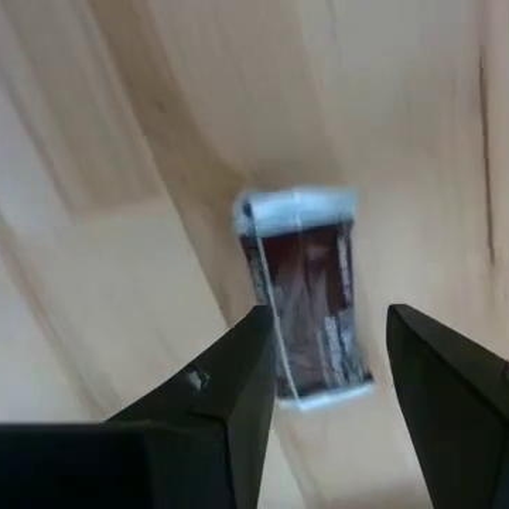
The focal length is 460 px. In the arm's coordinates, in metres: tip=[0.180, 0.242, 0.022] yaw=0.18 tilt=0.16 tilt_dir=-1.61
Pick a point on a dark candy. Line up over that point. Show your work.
Dark candy: pixel (320, 371)
Where the gripper would land: (343, 288)
Offset right in the picture ≈ -0.006 m
Offset up in the picture ≈ -0.028 m
Picture right, in the arm's axes = (cos(yaw), sin(yaw)) = (cos(0.18), sin(0.18)) = (0.984, 0.179)
Picture up, in the arm's axes = (-sin(yaw), cos(yaw)) = (-0.179, 0.984)
Move = offset right · picture right + offset up · picture up = -0.006 · (0.984, 0.179) + (-0.028) · (-0.179, 0.984) = (-0.001, -0.029) m
Target = tip + move = (0.180, 0.242) + (-0.001, -0.029) = (0.179, 0.213) m
Distance to move = √((-0.001)² + (-0.029)²) = 0.029 m
Lined up to begin with (within 0.02 m)? 0.029 ≥ 0.02, so no
